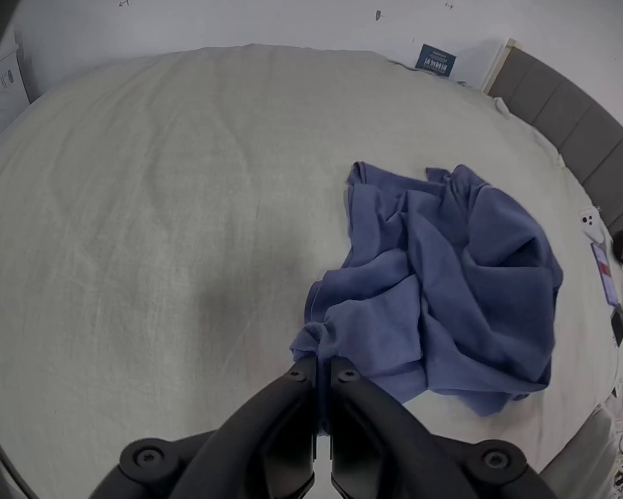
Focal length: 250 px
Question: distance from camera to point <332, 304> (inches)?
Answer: 7.3 inches

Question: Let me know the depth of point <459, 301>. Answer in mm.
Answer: 173 millimetres

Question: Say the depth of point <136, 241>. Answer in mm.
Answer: 194 millimetres

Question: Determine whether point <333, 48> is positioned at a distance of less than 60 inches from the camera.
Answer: Yes

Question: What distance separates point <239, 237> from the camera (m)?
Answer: 0.213 metres

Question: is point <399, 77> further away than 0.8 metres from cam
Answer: No

